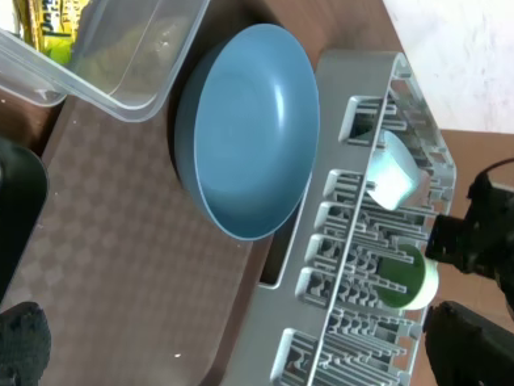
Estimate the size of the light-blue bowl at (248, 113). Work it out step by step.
Actual size ≈ 19.7 cm
Edge pixels: (247, 29), (247, 239)
Size in pixels = 239 − 29 = 210 px
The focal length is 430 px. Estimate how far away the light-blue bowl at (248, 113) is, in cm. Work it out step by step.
Depth = focal length × actual size ÷ size in pixels = 430 × 19.7 ÷ 210 = 40.3 cm
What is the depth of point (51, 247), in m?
0.300
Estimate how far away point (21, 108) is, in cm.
26.9
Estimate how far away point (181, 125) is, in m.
0.352
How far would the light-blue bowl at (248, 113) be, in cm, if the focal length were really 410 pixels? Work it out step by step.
Depth = focal length × actual size ÷ size in pixels = 410 × 19.7 ÷ 210 = 38.5 cm
